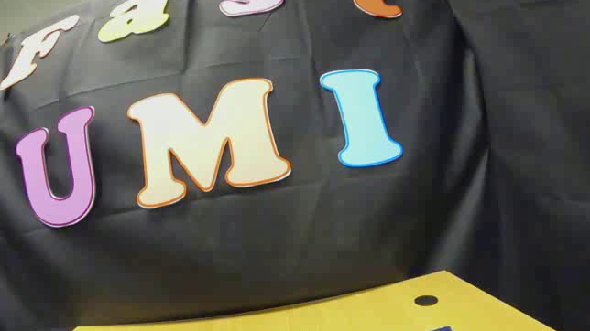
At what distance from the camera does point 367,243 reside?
628mm

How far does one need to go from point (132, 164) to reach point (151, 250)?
0.765 ft

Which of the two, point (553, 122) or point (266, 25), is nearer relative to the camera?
point (553, 122)

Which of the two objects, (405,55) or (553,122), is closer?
(553,122)

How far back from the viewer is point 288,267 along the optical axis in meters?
0.611

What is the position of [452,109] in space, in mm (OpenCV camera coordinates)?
(400, -192, 687)

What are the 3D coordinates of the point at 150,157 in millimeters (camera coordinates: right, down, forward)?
(-330, -38, 624)

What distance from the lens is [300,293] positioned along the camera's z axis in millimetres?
604

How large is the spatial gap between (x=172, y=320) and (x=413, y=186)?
68.0 centimetres

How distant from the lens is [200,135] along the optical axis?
2.117 feet

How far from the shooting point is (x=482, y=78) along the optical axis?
2.252ft

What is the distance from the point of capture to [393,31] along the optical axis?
730mm

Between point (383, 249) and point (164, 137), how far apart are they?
589mm

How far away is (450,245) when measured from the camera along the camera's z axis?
2.117 feet

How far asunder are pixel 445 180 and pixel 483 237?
218 millimetres

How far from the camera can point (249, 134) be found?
65.2cm
